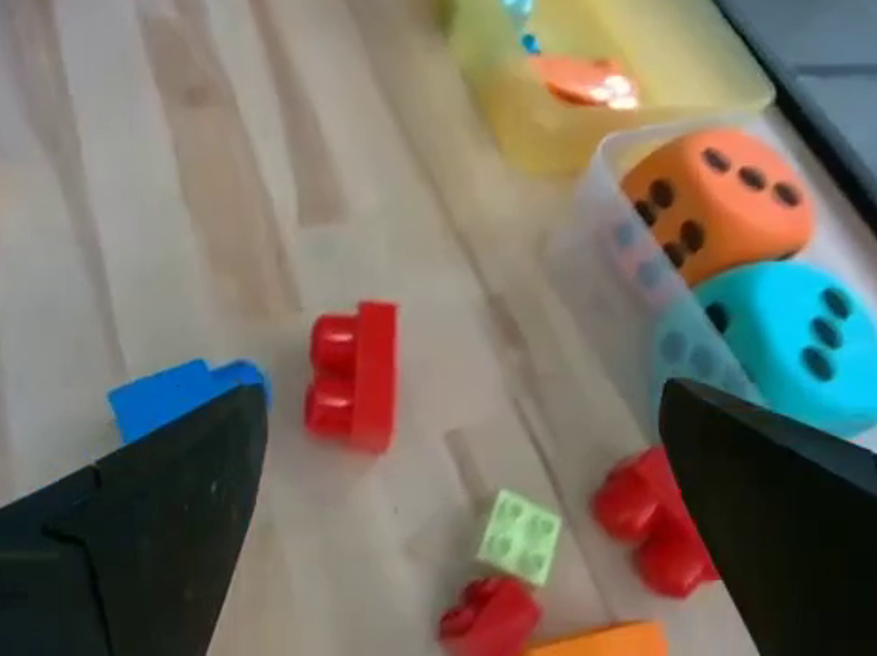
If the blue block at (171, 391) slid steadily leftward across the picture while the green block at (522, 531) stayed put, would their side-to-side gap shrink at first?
No.

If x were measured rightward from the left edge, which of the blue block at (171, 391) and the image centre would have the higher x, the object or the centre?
The centre.

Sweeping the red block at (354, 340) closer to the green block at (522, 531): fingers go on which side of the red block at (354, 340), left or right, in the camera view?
Left.

